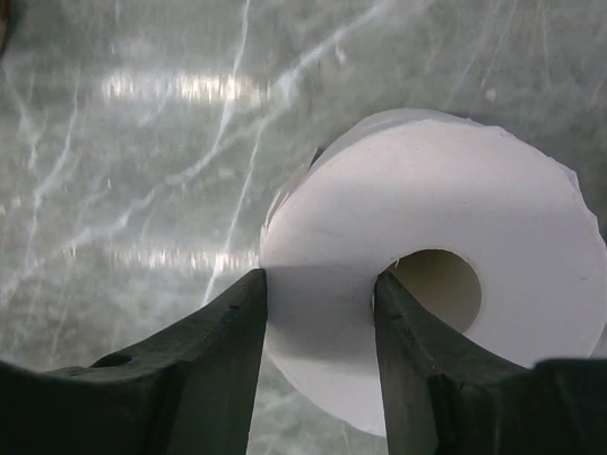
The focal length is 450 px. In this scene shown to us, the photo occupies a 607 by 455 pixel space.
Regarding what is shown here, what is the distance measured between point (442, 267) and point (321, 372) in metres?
0.054

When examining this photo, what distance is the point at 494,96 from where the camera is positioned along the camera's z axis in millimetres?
214

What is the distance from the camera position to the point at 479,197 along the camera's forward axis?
0.127 metres

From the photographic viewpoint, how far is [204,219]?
0.819 ft

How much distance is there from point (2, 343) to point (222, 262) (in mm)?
154

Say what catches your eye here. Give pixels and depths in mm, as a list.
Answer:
- white roll (508, 217): 128 mm

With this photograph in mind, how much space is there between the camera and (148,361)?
0.075 metres

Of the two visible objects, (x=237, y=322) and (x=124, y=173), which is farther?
(x=124, y=173)

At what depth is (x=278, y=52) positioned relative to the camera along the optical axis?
0.725 feet

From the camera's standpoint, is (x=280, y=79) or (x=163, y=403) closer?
(x=163, y=403)

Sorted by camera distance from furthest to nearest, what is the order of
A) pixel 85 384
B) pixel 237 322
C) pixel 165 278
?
pixel 165 278, pixel 237 322, pixel 85 384

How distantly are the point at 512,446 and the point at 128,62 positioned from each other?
244 millimetres

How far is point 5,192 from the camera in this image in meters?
0.259

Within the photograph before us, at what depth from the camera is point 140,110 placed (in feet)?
0.777

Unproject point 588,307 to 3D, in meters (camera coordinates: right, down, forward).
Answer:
(0.089, 0.025, 0.132)

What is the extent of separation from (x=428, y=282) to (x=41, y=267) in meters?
0.230

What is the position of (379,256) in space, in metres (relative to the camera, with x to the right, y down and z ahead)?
(0.024, 0.009, 0.137)

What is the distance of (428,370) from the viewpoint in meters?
0.066
